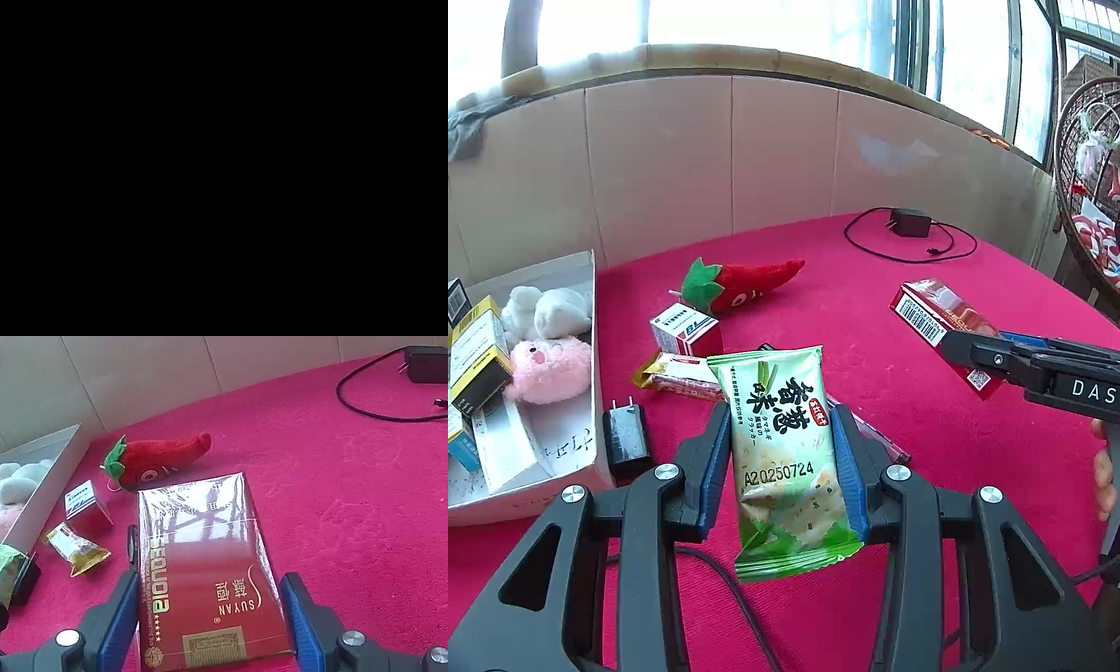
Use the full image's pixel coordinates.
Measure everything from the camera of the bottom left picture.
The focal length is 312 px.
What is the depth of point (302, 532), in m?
0.21
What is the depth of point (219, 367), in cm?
43.0
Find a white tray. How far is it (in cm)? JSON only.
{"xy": [64, 453], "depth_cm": 37.5}
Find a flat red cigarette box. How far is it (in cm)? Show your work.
Pixel: (204, 559)
Edge pixels: (140, 586), (270, 562)
Size in the image = √((270 - 140)² + (586 - 562)²) = 132 px
Physical size ≈ 4.9 cm
Depth = focal length · physical size / size in the image = 312 · 4.9 / 132 = 11.6 cm
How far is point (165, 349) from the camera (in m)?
0.41
